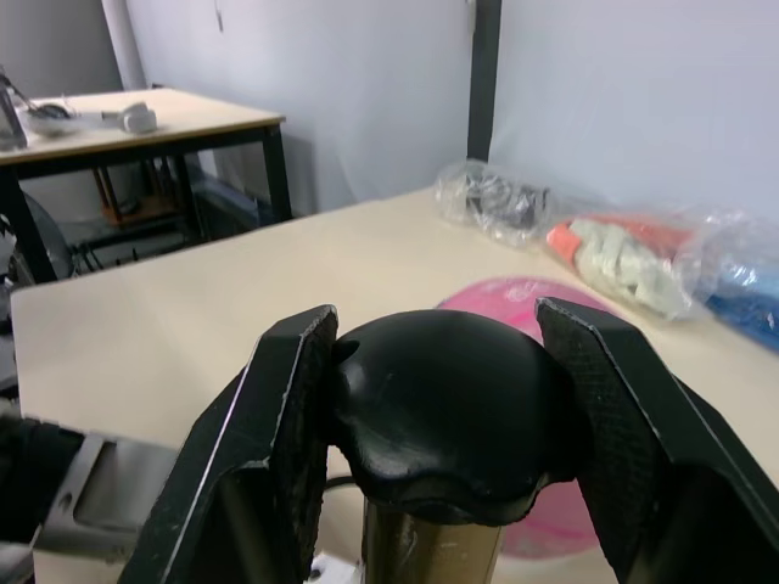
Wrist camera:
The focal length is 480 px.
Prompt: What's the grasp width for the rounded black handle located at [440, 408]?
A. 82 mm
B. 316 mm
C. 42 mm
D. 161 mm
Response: C

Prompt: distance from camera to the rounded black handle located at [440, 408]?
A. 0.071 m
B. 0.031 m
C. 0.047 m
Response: A

